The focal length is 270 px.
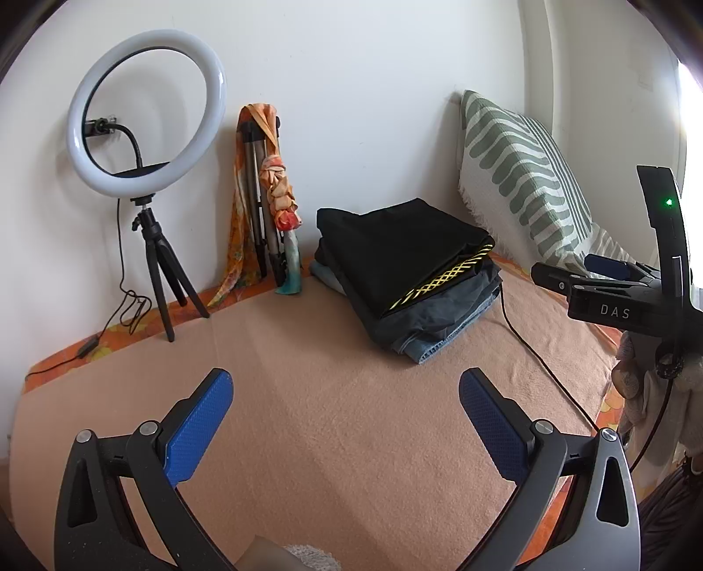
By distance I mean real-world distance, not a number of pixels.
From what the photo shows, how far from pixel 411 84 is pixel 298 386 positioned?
26.37 inches

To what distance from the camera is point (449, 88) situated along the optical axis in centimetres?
54.6

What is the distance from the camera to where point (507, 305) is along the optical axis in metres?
0.431

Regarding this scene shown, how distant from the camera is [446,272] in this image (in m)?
0.376

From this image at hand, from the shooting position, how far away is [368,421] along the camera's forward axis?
0.273 m

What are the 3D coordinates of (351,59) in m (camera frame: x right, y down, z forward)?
(0.013, -0.467, 0.397)

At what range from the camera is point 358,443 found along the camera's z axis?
25.0 centimetres

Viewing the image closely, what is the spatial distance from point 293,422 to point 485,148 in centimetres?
73.1

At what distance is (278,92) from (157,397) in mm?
522

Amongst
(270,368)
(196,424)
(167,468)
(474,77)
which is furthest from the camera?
(474,77)

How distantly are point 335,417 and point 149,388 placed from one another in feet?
0.868

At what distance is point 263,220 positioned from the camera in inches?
16.83

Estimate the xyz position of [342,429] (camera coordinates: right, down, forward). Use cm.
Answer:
(-0.3, 15.0, 26.4)

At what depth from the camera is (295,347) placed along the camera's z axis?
36.3cm

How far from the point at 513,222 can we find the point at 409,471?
0.626 meters

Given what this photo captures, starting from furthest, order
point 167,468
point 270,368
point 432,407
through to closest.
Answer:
point 270,368
point 432,407
point 167,468

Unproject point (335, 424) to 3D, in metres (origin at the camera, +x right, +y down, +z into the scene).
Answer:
(-0.011, 0.146, 0.270)

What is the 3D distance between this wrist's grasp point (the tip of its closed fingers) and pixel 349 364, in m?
0.218

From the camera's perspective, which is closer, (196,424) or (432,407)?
(196,424)

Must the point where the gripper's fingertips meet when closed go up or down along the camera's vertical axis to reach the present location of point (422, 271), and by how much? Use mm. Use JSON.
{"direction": "up", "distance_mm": 61}

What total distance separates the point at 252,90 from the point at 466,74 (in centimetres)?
61.9

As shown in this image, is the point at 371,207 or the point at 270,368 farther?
the point at 371,207

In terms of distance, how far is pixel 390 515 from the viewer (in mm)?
183

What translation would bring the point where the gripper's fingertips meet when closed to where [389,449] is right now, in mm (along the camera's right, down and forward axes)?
(47, 130, 112)

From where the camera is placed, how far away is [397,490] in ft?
0.670

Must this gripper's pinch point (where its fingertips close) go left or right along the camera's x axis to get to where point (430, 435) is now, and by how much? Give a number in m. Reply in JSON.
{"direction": "right", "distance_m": 0.093}
